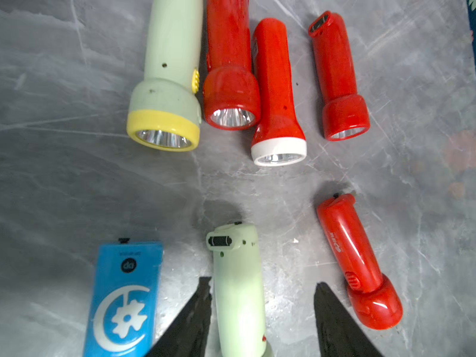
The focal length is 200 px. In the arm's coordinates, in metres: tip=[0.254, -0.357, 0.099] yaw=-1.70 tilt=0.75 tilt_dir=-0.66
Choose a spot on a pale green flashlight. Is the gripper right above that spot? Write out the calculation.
Pale green flashlight: at (238, 278)
Spot straight below the gripper: (235, 266)
Gap right in the image ≈ 0.002 m
Gap up in the image ≈ -0.008 m
Image right, in the arm's axes = (cos(yaw), sin(yaw)) = (cos(-1.70), sin(-1.70)) = (-0.129, -0.992)
Image up, in the arm's axes = (-sin(yaw), cos(yaw)) = (0.992, -0.129)
Move = gap right × image right + gap up × image up = 0.002 × (-0.129, -0.992) + (-0.008) × (0.992, -0.129) = (-0.008, -0.001) m
New position = tip + move = (0.254, -0.357) + (-0.008, -0.001) = (0.246, -0.358) m
Distance to move = √((-0.008)² + (-0.001)²) = 0.008 m
Lined up (within 0.02 m)? 0.008 < 0.02, so yes
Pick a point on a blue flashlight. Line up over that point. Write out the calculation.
Blue flashlight: at (123, 294)
Spot straight below the gripper: (235, 266)
Gap right in the image ≈ -0.065 m
Gap up in the image ≈ -0.009 m
Image right, in the arm's axes = (cos(yaw), sin(yaw)) = (cos(-1.70), sin(-1.70)) = (-0.129, -0.992)
Image up, in the arm's axes = (-sin(yaw), cos(yaw)) = (0.992, -0.129)
Move = gap right × image right + gap up × image up = -0.065 × (-0.129, -0.992) + (-0.009) × (0.992, -0.129) = (-0.001, 0.066) m
New position = tip + move = (0.254, -0.357) + (-0.001, 0.066) = (0.253, -0.291) m
Distance to move = √((-0.001)² + 0.066²) = 0.066 m
Already lined up (within 0.02 m)? 0.066 ≥ 0.02, so no
